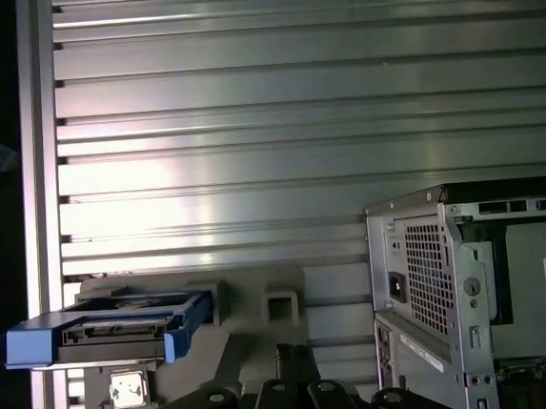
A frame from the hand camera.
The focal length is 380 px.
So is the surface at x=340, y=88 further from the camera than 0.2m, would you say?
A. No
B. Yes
B
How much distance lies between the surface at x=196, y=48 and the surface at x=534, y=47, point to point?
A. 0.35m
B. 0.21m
A
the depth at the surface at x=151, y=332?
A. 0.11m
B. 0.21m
B
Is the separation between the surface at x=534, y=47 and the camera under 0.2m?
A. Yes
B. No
B
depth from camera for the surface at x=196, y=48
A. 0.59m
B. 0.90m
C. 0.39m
C
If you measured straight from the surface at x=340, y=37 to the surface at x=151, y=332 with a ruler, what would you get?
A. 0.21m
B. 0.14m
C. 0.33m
C
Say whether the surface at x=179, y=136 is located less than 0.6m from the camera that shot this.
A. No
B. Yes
B
